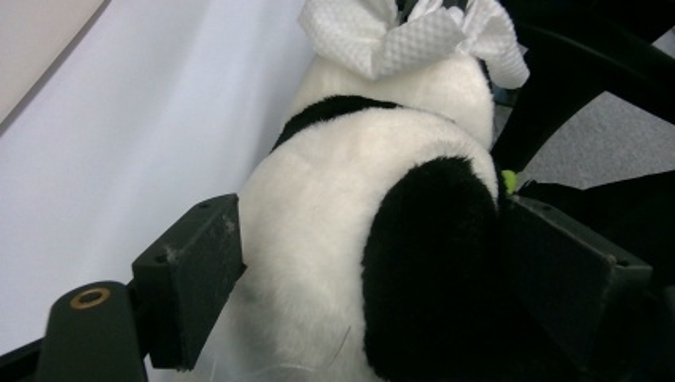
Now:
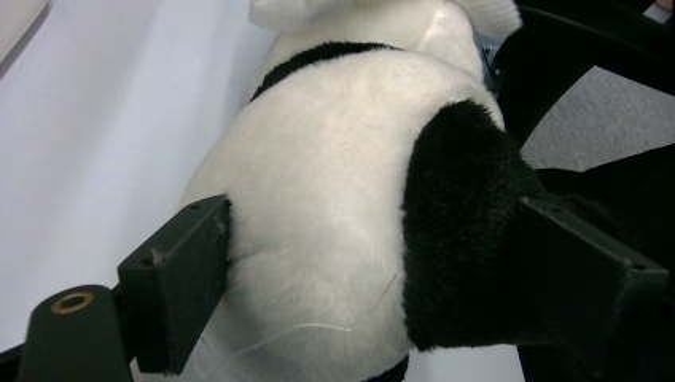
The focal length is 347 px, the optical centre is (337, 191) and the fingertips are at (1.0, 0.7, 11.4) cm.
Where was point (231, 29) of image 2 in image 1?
[275, 30]
